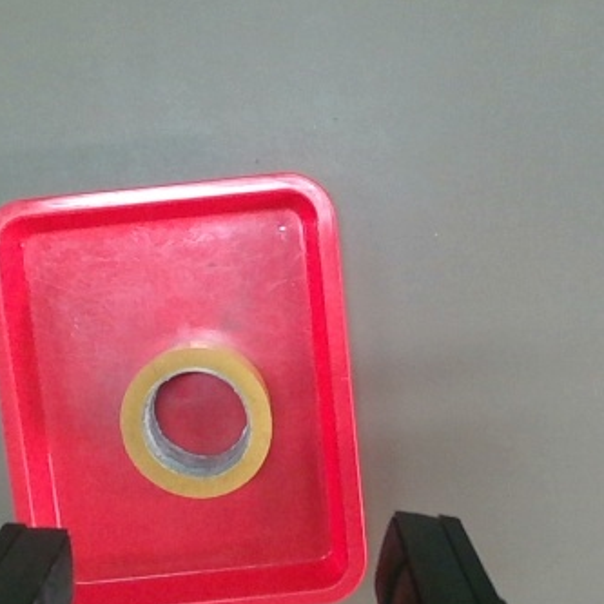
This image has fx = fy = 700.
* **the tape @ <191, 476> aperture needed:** 11.2 cm.
